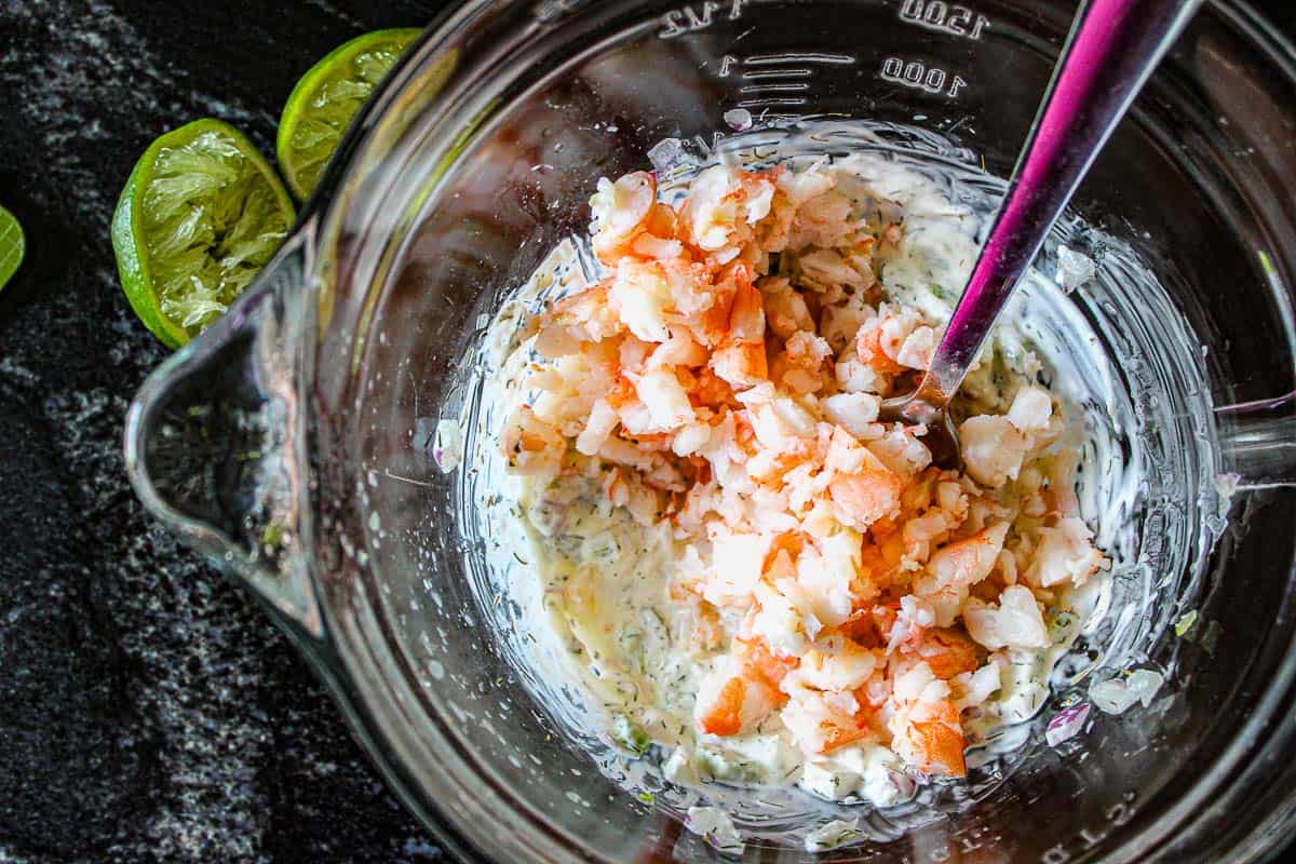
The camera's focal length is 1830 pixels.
In camera coordinates, the chopped shrimp at (797, 467) has a depth of 34.6cm.
Checking the lime wedge at (196, 227) against the white shrimp piece at (926, 723), the farther from the camera turns out to be the lime wedge.
The creamy white dressing has a depth from the camera of 36.6cm.
As far as I can tell, pixel (893, 242) is 36.9cm from the camera.
Looking through the camera, pixel (775, 9) is about 34.2cm away.
Seen from the camera, pixel (1114, 429) lies at a depth of 36.5cm.
Pixel (571, 52) has a depth from the camera of 33.8cm.
